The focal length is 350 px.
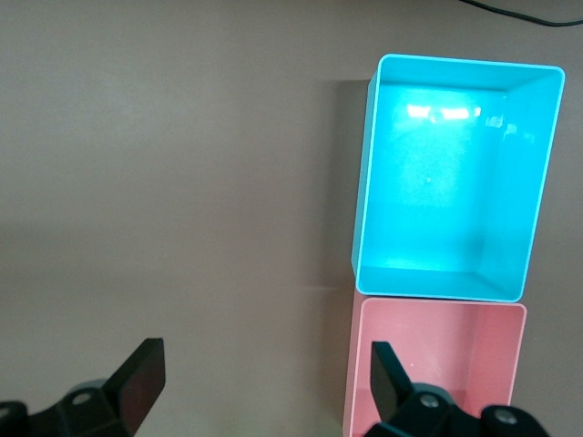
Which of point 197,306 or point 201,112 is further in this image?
point 197,306

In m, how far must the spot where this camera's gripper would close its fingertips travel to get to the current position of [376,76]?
0.40

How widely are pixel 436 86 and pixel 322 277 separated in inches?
13.93

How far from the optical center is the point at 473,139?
1.828ft

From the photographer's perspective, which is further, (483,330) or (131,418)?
(483,330)

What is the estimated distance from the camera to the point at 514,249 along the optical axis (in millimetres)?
507

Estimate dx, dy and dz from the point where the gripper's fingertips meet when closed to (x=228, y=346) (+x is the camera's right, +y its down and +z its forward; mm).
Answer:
(-105, 163, 455)

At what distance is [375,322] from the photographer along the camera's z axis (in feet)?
2.00

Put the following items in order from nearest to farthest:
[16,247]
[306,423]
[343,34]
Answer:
1. [343,34]
2. [16,247]
3. [306,423]

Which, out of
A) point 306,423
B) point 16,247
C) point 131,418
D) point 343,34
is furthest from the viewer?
point 306,423

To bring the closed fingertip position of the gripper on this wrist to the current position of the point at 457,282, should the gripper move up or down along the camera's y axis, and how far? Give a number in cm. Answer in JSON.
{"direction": "down", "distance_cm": 3.9}

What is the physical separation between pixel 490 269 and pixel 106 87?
0.67m

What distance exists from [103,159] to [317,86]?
357mm

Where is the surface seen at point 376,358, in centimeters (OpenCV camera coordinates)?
(3.2, 5.3, 13.6)

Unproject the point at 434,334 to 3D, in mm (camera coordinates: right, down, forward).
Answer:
(246, 201, 614)

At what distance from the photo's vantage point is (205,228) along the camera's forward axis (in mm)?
580

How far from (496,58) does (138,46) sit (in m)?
0.55

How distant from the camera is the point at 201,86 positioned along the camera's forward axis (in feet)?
1.77

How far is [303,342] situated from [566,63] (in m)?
0.61

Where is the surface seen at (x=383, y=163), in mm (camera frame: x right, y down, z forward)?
(143, -91, 565)

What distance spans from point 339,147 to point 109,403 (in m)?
0.50

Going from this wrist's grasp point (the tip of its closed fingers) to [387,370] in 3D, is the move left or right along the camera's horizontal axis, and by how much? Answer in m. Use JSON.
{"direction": "right", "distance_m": 0.044}

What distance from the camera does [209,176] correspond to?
0.56m

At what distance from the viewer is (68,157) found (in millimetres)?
557

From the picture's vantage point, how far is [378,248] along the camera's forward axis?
1.942ft

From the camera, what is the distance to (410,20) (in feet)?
1.72
